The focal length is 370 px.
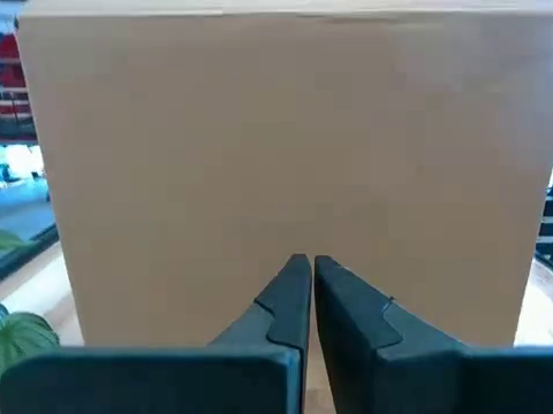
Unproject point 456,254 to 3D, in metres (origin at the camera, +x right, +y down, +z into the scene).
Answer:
(0.093, 0.025, 0.189)

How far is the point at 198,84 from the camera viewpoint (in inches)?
6.28

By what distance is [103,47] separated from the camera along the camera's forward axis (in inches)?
6.07

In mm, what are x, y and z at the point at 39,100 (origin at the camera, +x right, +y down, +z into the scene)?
(-102, -46, 161)

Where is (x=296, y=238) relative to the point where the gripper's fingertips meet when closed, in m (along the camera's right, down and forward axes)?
(-0.001, -0.004, 0.075)

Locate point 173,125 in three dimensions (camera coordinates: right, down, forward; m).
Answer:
(-0.045, -0.036, 0.165)

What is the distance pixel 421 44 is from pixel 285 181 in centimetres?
8.2

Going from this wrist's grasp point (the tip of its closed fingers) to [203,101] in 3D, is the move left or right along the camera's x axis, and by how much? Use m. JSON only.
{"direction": "left", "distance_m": 0.043}

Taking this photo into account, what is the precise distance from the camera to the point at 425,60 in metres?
0.16

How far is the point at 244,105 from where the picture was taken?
163 millimetres

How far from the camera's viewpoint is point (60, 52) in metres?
0.15

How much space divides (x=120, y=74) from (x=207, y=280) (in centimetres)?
10.4

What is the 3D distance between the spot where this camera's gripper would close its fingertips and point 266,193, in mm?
74

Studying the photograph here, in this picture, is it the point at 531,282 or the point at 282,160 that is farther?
the point at 531,282

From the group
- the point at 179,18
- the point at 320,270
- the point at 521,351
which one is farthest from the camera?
the point at 179,18

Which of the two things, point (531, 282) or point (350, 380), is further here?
point (531, 282)

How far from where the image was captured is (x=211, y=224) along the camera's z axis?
0.18 m

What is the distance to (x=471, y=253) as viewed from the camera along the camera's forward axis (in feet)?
0.62

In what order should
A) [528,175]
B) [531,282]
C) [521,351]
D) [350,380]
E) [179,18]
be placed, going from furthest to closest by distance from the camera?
[531,282]
[528,175]
[179,18]
[350,380]
[521,351]

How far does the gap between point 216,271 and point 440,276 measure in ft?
0.38

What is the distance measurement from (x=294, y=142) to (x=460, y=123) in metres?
0.08

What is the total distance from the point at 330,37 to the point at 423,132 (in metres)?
0.06

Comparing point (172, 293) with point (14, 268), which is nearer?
point (172, 293)

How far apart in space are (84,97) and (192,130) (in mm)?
48

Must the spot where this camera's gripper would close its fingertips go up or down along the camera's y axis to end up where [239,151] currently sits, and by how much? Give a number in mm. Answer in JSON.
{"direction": "up", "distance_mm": 45}

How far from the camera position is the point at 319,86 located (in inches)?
6.33

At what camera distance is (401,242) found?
0.610ft
